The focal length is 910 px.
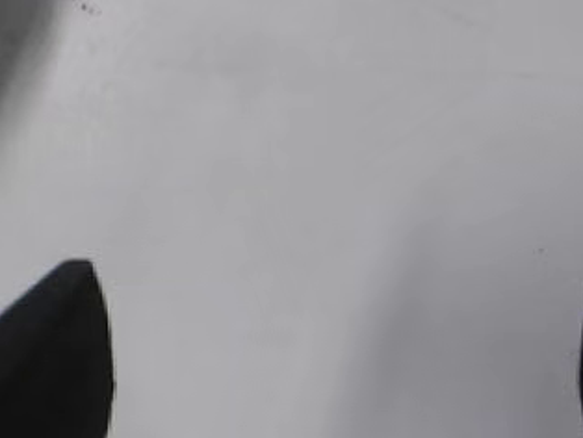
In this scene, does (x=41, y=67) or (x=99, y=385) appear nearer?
(x=99, y=385)

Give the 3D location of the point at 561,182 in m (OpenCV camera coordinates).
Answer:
(0.106, -0.014, 0.353)

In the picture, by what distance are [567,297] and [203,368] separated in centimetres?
14.3

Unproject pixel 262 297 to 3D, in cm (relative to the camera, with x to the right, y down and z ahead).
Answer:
(-1.1, 3.0, 35.6)

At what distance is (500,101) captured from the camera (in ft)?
1.156

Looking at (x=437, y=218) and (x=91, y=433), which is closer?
(x=91, y=433)

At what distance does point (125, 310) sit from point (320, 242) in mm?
78

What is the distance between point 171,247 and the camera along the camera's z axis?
35.7cm

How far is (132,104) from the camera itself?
0.356 meters

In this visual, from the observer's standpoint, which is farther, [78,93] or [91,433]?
[78,93]

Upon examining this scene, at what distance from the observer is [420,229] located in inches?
13.95

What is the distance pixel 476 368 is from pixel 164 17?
183 millimetres

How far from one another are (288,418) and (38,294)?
0.257m

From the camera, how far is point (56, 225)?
358mm

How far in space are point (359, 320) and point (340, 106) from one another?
0.083m

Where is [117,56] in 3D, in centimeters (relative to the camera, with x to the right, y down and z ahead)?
(-6.7, -6.3, 35.6)

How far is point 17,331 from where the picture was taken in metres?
0.101

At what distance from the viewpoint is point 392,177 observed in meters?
0.354

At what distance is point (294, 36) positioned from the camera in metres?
0.354

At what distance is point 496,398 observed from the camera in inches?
13.98

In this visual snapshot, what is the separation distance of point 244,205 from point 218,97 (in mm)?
43
